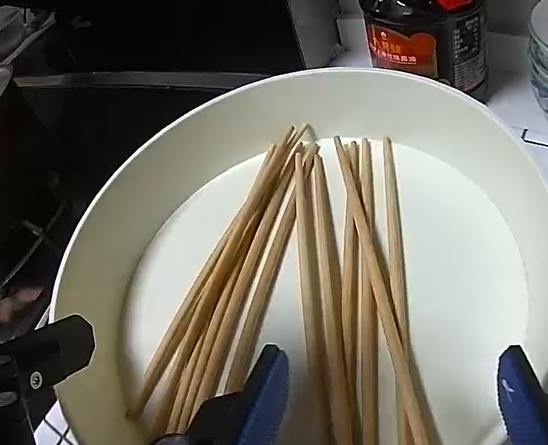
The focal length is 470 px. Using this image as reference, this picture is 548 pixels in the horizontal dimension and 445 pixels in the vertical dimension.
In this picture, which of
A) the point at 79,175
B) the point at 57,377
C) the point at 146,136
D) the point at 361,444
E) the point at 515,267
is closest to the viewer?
the point at 57,377

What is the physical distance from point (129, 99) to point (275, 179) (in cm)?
32.6

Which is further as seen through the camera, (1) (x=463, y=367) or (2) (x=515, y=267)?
(2) (x=515, y=267)

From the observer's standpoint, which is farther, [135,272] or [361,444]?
[135,272]

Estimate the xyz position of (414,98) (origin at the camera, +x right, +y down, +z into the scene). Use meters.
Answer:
(0.089, -0.082, 0.294)

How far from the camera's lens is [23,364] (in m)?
0.125

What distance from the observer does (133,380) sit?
0.279 metres

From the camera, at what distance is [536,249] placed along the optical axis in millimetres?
219

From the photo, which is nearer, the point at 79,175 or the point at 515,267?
the point at 515,267

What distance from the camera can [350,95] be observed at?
0.321 metres

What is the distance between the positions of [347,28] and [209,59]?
153 millimetres

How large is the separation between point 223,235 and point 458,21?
222mm

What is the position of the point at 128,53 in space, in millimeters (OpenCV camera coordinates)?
(-198, -216, 571)

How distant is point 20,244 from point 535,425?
0.405m

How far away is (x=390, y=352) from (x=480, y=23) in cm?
25.4

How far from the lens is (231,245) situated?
0.304 m

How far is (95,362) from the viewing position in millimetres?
274

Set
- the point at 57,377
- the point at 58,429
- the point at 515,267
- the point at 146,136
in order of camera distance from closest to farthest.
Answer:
the point at 57,377 → the point at 515,267 → the point at 58,429 → the point at 146,136

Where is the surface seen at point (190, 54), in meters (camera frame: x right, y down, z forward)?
(-0.102, -0.188, 0.511)

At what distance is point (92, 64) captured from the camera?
63.8 centimetres

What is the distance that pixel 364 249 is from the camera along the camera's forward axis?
0.277 m

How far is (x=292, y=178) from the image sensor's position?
340 millimetres

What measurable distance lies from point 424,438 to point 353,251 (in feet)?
0.397
